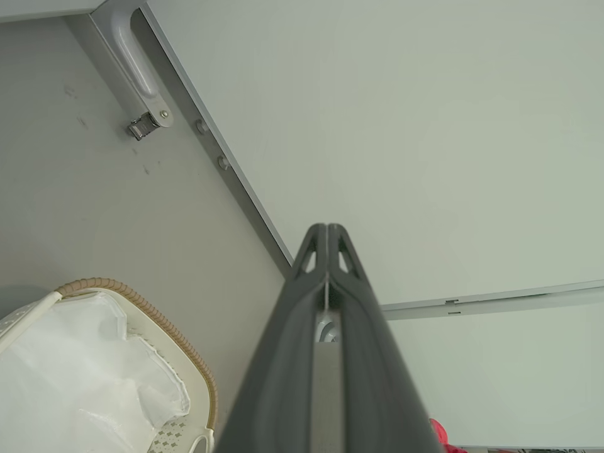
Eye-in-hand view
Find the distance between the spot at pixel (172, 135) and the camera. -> 686 mm.
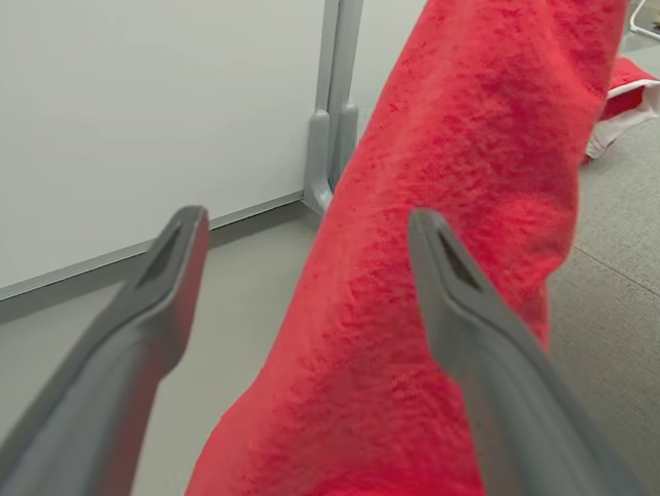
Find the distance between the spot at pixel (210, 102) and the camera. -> 706 mm.
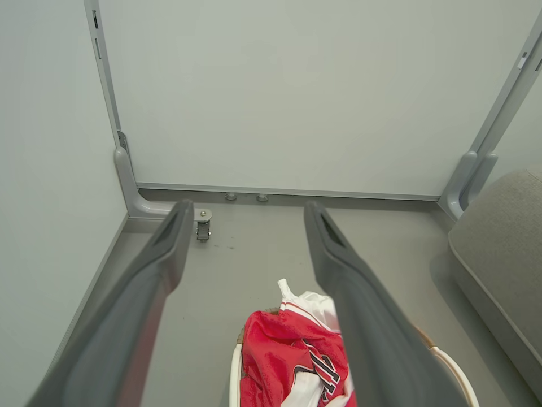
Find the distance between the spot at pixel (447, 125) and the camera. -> 762 mm.
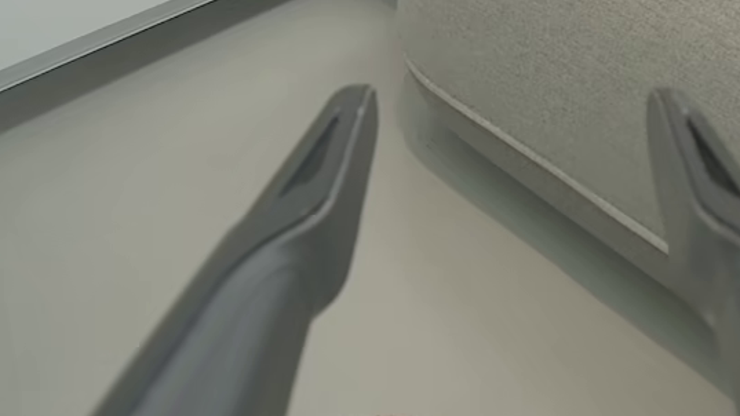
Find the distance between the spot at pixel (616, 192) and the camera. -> 452 mm.
